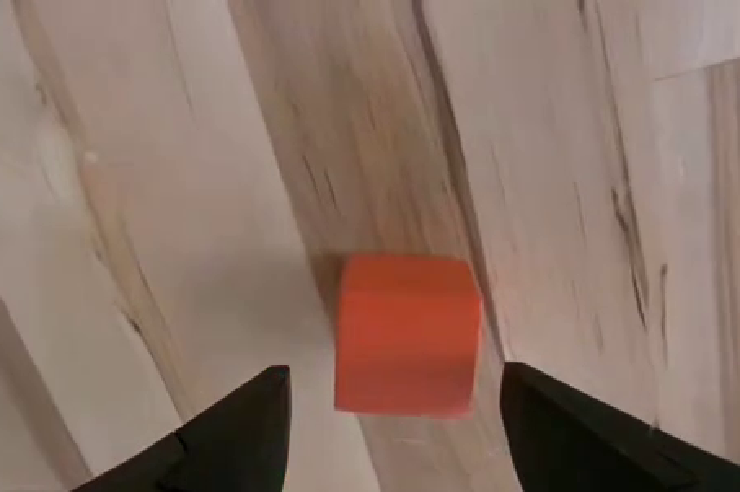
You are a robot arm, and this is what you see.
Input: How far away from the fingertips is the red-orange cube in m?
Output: 0.02 m
